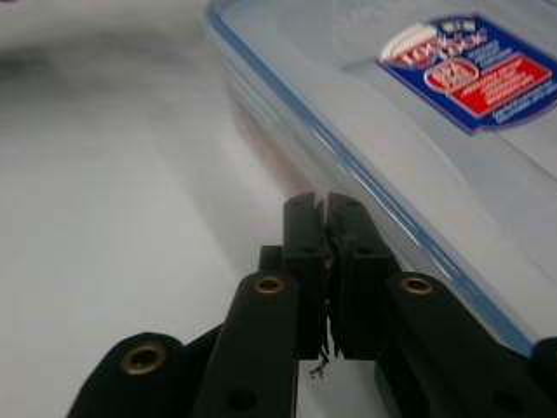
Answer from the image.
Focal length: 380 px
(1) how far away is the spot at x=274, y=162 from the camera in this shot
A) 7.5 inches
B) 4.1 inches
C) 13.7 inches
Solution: A
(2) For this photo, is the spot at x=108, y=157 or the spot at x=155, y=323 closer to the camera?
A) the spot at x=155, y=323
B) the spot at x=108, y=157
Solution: A
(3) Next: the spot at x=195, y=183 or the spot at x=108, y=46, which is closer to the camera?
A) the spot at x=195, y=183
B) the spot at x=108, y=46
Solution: A
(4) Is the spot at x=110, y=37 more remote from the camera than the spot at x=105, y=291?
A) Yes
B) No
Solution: A
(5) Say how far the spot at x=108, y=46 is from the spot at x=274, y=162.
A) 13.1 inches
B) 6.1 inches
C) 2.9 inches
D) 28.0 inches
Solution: B
